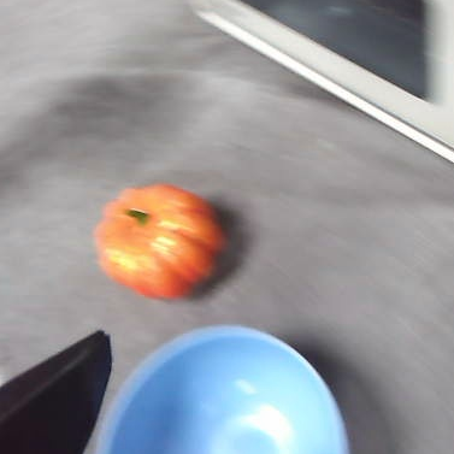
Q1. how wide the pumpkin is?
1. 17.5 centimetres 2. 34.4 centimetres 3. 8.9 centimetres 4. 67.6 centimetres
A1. 3

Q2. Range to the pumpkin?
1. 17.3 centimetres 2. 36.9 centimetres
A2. 2

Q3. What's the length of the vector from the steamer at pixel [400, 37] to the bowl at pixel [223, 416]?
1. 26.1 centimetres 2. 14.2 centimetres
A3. 1

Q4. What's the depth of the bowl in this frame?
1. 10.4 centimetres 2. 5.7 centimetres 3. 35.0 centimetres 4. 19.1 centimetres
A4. 3

